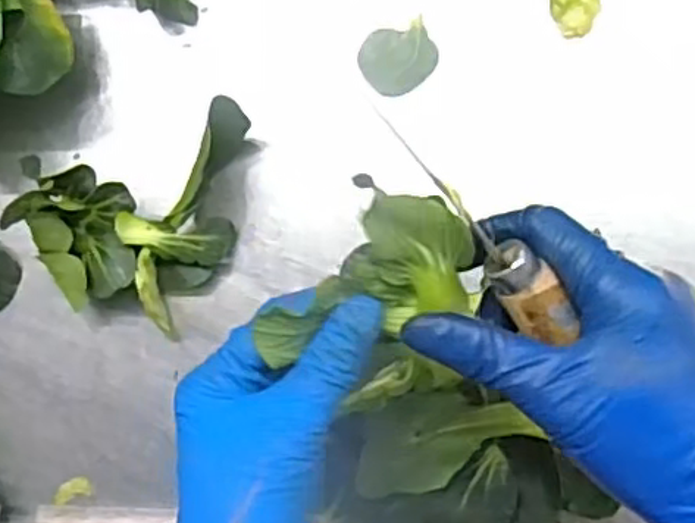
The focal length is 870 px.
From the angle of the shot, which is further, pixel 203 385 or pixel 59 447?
pixel 59 447

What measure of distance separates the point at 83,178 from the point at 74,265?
46 mm

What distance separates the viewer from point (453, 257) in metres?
0.305

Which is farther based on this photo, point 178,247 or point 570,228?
point 178,247

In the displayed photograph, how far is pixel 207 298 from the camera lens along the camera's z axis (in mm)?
465

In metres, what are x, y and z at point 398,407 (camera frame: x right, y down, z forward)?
(0.025, 0.070, 0.415)

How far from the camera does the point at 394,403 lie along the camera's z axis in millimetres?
416

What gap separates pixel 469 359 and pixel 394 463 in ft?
0.459

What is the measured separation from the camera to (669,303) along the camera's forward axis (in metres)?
0.281

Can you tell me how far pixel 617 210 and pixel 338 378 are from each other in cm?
20.3

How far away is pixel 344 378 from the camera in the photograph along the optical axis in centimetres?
29.8

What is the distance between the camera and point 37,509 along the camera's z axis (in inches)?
18.53

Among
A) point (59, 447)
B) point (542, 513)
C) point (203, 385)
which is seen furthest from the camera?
point (59, 447)

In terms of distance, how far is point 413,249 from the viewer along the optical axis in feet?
0.986

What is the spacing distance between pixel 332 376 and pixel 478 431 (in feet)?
0.441

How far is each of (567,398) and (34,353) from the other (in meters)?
0.305

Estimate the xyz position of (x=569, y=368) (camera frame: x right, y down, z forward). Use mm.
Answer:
(71, 34, 280)

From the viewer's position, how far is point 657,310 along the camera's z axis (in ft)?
0.911

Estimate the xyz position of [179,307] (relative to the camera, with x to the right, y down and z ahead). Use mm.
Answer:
(-90, 25, 464)

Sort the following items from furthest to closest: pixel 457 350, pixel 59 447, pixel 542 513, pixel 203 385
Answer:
pixel 59 447, pixel 542 513, pixel 203 385, pixel 457 350

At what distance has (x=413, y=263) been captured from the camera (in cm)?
29.9

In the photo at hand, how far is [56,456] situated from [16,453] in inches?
1.02

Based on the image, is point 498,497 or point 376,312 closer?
point 376,312
